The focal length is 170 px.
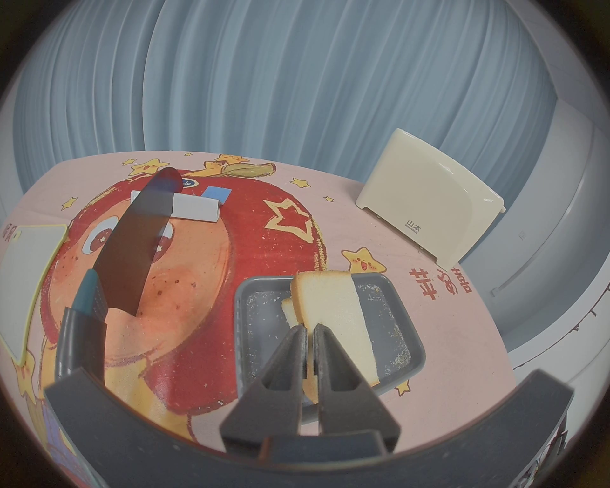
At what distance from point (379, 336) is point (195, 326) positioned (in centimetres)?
15.0

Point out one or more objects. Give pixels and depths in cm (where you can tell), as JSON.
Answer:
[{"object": "bread", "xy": [330, 312], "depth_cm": 9.1}, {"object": "knife", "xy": [137, 245]}, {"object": "grey tray", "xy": [401, 336], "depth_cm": 13.2}]

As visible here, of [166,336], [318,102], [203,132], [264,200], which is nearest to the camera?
[166,336]

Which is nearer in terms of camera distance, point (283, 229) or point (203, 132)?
point (283, 229)

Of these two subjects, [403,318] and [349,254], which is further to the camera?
[349,254]

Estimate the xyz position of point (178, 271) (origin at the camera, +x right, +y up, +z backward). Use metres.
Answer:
(-0.111, -0.024, -0.124)

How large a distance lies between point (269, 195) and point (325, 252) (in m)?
0.131

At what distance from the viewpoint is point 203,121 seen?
0.625 m

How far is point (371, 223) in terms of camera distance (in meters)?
0.282

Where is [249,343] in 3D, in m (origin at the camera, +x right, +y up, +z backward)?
(-0.037, -0.067, -0.098)

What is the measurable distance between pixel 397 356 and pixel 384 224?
23.3 centimetres

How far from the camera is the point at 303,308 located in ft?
0.285

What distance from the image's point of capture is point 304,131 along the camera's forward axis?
69.0cm

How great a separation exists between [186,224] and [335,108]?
2.709ft

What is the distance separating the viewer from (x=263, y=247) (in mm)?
175

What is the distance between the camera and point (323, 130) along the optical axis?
715 mm

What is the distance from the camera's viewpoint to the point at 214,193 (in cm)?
22.0

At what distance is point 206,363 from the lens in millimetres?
86
